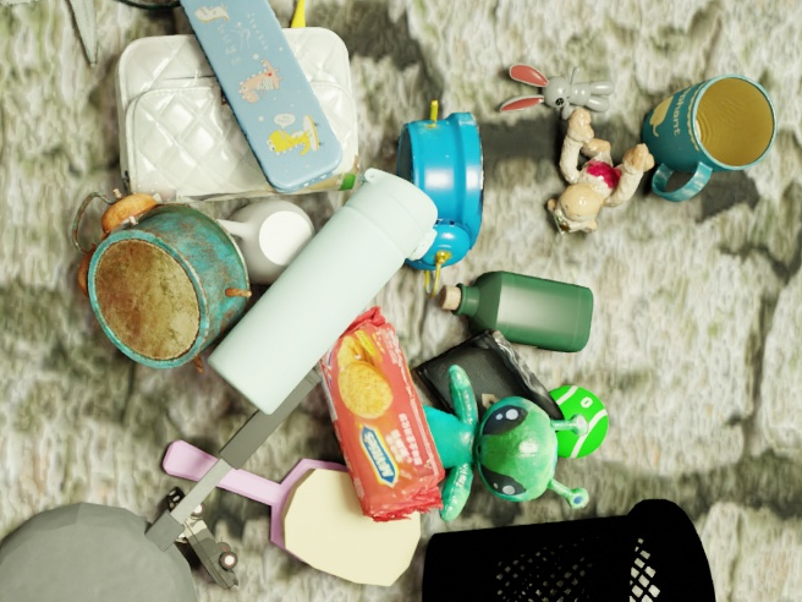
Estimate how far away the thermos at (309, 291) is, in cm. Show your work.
Edges: (416, 187), (240, 394)
Actual size across the line of sight ≈ 20.9 cm
Size in pixels = √((416 − 240)² + (394 − 187)²) = 272 px
Focal length ≈ 1120 px
Distance = focal length × actual size / size in pixels = 1120 × 20.9 / 272 = 86.1 cm
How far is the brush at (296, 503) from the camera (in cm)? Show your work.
Edges: (176, 440), (394, 583)
Actual size across the line of sight ≈ 22.1 cm
Size in pixels = √((394 − 176)² + (583 − 440)²) = 261 px
Distance = focal length × actual size / size in pixels = 1120 × 22.1 / 261 = 94.8 cm
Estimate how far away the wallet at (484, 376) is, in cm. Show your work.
Edges: (414, 369), (563, 418)
Actual size across the line of sight ≈ 13.7 cm
Size in pixels = √((563 − 414)² + (418 − 369)²) = 157 px
Distance = focal length × actual size / size in pixels = 1120 × 13.7 / 157 = 97.7 cm
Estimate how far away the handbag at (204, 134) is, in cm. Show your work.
Edges: (116, 113), (357, 113)
Actual size across the line of sight ≈ 19.7 cm
Size in pixels = 357 − 116 = 241 px
Distance = focal length × actual size / size in pixels = 1120 × 19.7 / 241 = 91.6 cm
